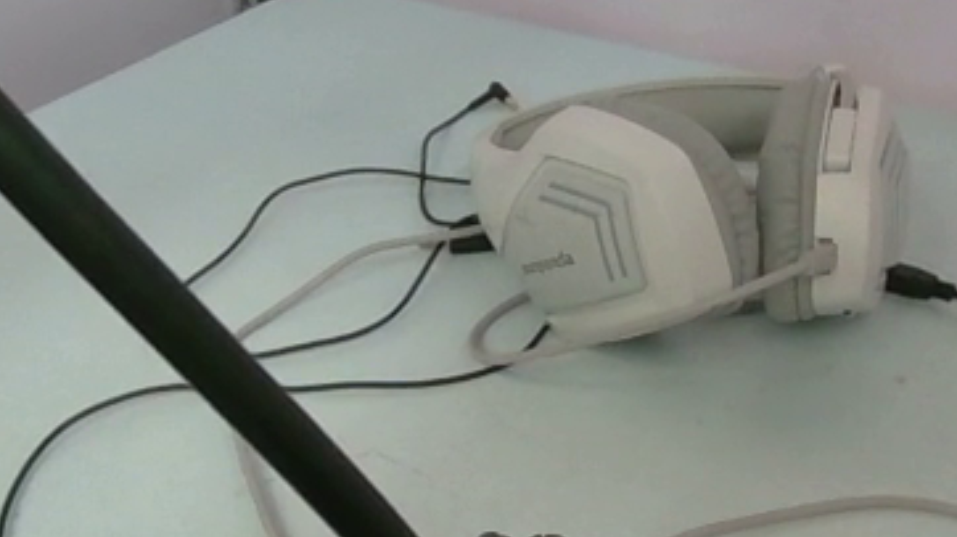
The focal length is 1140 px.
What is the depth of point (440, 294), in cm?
51.0
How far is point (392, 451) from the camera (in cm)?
43.1
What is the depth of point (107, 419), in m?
0.45
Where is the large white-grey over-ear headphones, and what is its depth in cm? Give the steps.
Position in the image: (649, 239)
Edge pixels: (483, 228), (901, 182)
Size in the image = √((901 − 483)² + (228 − 182)²) = 421 px
True size ≈ 16.3 cm
Distance from the camera = focal length × true size ÷ size in the image = 1140 × 16.3 ÷ 421 = 44.1 cm
